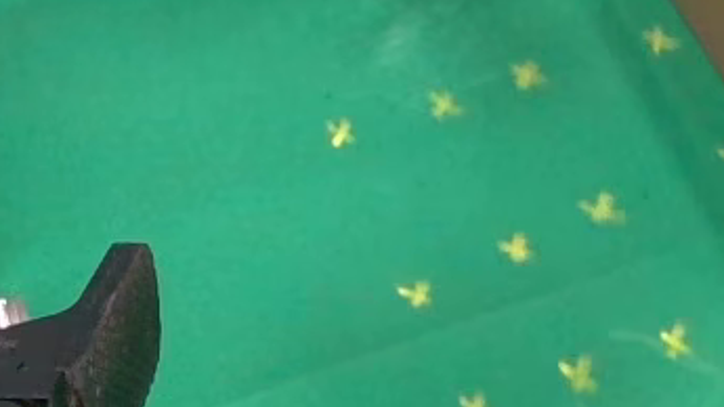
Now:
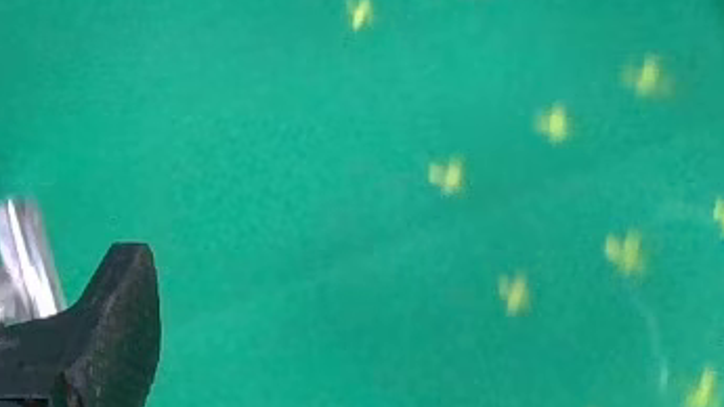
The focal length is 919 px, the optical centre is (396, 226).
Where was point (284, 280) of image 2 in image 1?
[258, 386]
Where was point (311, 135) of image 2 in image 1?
[290, 248]
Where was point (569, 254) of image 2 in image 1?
[526, 373]
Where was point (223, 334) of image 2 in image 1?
out of view
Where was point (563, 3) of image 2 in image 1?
[528, 135]
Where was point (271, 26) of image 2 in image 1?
[257, 142]
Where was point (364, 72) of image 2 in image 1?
[341, 191]
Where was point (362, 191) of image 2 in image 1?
[335, 304]
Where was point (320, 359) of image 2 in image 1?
out of view
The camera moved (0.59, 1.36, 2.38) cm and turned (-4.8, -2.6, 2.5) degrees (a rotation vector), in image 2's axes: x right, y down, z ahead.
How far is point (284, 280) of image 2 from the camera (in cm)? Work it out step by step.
In image 1: (258, 386)
Lens distortion: small
Without the rotation = (258, 386) rotated by (4.8, 2.6, -2.5) degrees = (307, 312)
Parallax in y = 312 - 280 = 32 px
Pixels from centre = 312 - 226 = 86 px
Depth = (focal length × move down - pixels from centre × move ahead) / parallax = (919 × 1.36 - 86 × 2.38) / 32 = (1249.84 - 204.68) / 32 = 1045.16 / 32 = 32.7 cm
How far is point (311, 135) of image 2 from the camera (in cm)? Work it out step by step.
In image 1: (290, 248)
Lens distortion: small
Without the rotation = (290, 248) rotated by (4.8, 2.6, -2.5) degrees = (331, 175)
Parallax in y = 175 - 135 = 40 px
Pixels from centre = 175 - 226 = -51 px
Depth = (focal length × move down - pixels from centre × move ahead) / parallax = (919 × 1.36 - (-51) × 2.38) / 40 = (1249.84 - (-121.38)) / 40 = 1371.22 / 40 = 34.3 cm
